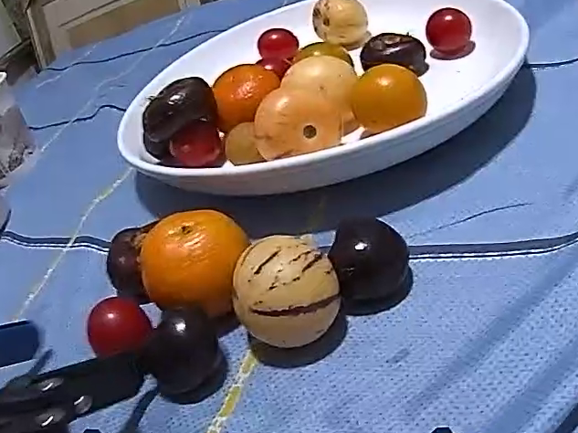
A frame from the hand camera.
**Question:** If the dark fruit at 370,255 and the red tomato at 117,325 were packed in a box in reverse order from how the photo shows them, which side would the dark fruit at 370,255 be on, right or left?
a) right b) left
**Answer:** b)

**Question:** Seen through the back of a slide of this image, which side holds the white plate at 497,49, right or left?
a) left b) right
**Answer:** a)

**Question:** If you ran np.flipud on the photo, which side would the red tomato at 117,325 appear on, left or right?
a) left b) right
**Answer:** a)

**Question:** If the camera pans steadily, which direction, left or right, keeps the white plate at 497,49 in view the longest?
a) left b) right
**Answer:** b)

